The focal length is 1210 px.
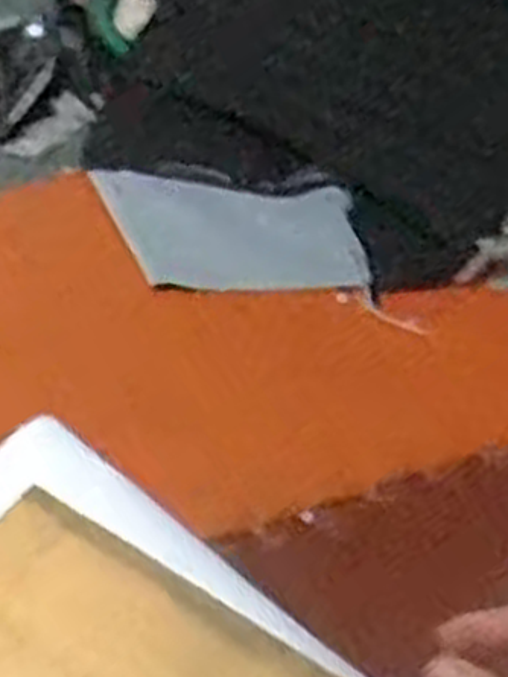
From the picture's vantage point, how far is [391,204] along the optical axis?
120.2 cm

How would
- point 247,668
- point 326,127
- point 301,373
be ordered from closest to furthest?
point 247,668 → point 301,373 → point 326,127

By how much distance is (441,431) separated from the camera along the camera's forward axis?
3.552ft

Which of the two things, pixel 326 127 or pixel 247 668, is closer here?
pixel 247 668

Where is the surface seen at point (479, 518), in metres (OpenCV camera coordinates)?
(0.185, 0.147, 0.982)

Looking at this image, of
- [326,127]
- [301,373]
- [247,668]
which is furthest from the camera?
[326,127]

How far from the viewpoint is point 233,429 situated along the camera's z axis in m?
1.110

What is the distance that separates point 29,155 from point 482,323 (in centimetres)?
52.6

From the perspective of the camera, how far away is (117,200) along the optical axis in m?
1.217

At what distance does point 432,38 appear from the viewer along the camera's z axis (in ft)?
4.163

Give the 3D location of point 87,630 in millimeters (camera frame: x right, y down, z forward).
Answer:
(-84, 147, 600)

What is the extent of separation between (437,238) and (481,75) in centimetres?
18.6

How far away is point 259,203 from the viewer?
1.214 metres

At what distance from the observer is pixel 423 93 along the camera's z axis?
1.236 m

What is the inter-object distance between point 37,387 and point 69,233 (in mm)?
154

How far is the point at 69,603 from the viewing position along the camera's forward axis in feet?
1.998

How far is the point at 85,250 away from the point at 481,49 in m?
0.453

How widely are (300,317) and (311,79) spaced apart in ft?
0.903

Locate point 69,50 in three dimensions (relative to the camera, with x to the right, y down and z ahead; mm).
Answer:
(-203, -315, 1356)

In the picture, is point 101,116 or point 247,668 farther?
point 101,116

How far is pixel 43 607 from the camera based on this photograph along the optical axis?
1.991 ft

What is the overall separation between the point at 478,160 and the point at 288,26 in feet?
0.840
